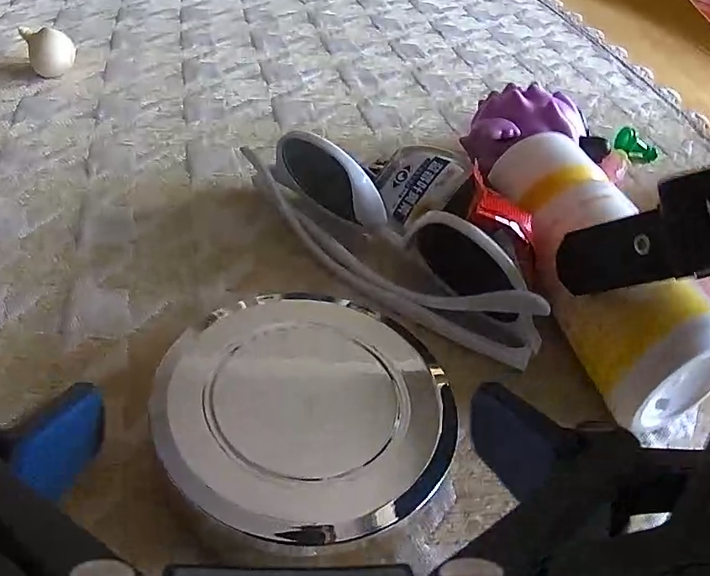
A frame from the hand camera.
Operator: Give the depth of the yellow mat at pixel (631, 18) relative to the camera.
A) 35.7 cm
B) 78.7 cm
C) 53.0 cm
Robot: C
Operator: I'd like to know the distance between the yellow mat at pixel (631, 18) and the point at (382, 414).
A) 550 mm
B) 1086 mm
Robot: A
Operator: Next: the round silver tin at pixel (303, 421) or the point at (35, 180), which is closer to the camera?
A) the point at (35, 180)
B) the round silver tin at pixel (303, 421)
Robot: B
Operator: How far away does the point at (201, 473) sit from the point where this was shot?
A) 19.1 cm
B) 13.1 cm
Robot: B
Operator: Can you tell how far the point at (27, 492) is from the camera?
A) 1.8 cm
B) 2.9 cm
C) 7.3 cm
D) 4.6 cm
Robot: C
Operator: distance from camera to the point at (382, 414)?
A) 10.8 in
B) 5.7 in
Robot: B
